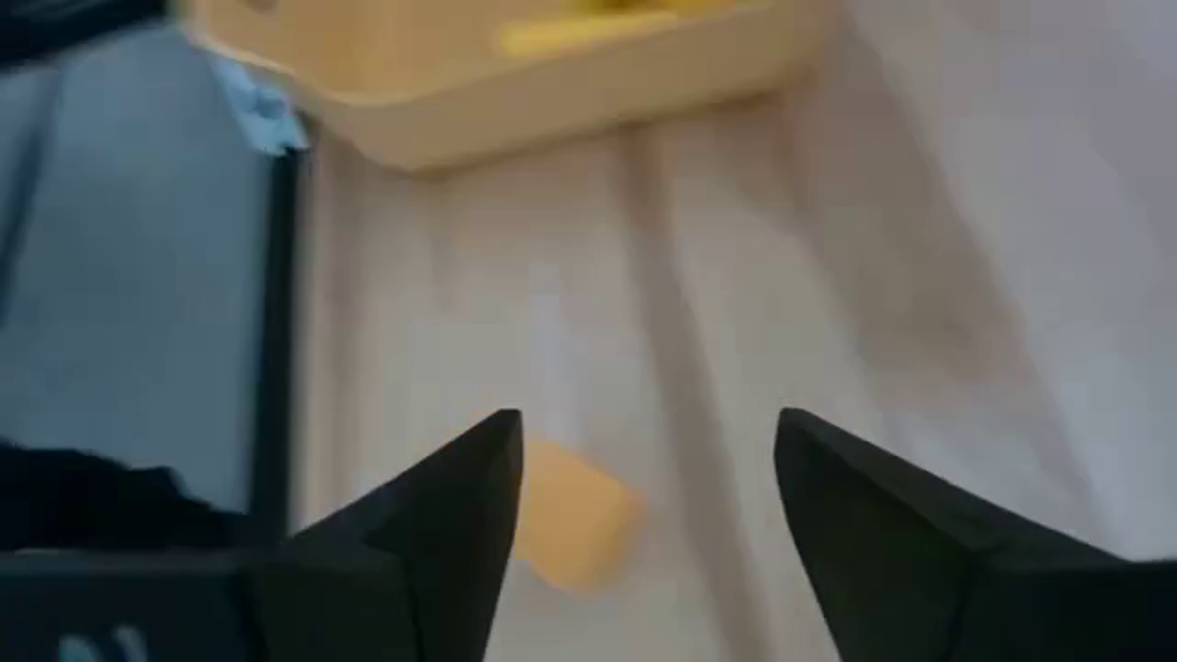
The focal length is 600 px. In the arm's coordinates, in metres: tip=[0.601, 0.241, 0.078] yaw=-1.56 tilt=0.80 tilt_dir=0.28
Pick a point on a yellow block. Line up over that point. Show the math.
Yellow block: at (582, 508)
Where the gripper would land: (694, 494)
Error right in the picture ≈ -0.028 m
Error up in the picture ≈ -0.006 m
Picture right, in the arm's axes = (cos(yaw), sin(yaw)) = (cos(-1.56), sin(-1.56)) = (0.011, -1.000)
Picture up, in the arm's axes = (-sin(yaw), cos(yaw)) = (1.000, 0.011)
Move = error right × picture right + error up × picture up = -0.028 × (0.011, -1.000) + (-0.006) × (1.000, 0.011) = (-0.006, 0.028) m
Target = tip + move = (0.601, 0.241) + (-0.006, 0.028) = (0.595, 0.269) m
Distance to move = √((-0.006)² + 0.028²) = 0.029 m
Lined up before moving (within 0.02 m)? 0.029 ≥ 0.02, so no
